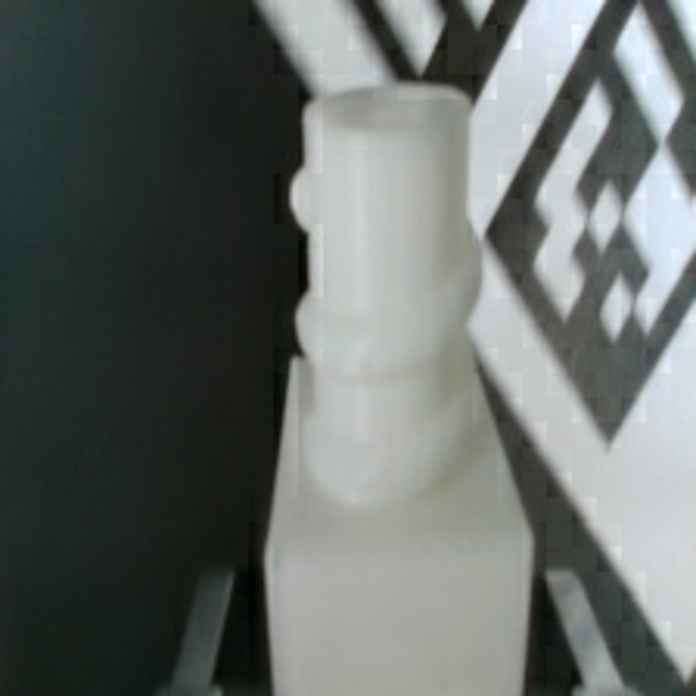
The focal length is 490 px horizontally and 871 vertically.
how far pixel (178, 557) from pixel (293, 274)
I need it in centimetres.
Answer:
5.5 centimeters.
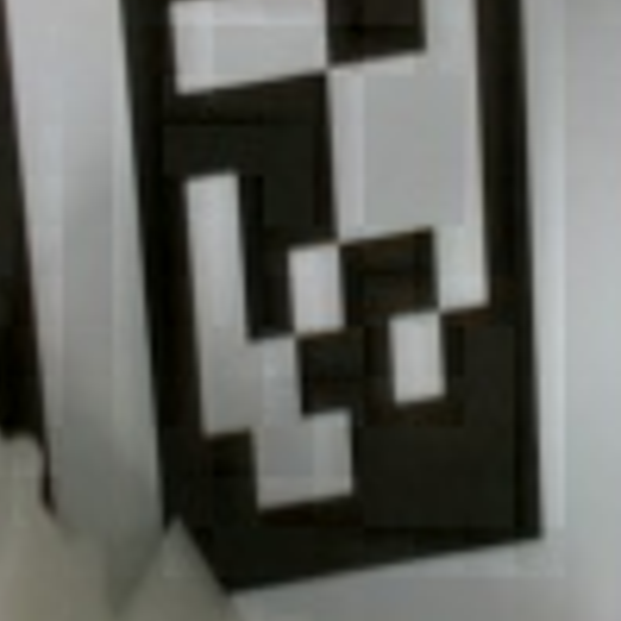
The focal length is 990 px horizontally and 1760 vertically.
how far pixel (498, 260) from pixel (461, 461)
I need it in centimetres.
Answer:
1.5 centimeters.
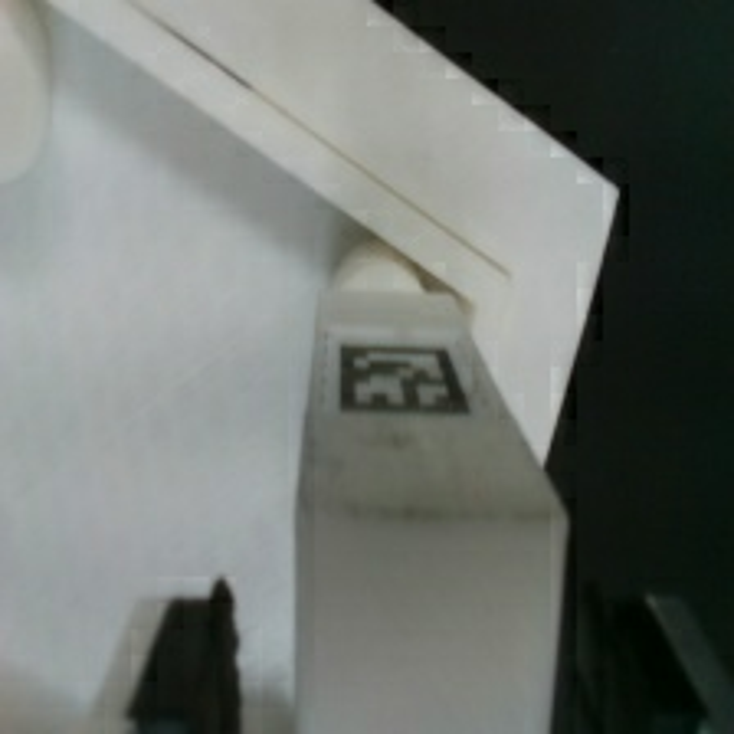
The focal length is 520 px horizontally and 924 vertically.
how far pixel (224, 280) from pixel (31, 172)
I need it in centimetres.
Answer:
5.7 centimeters.
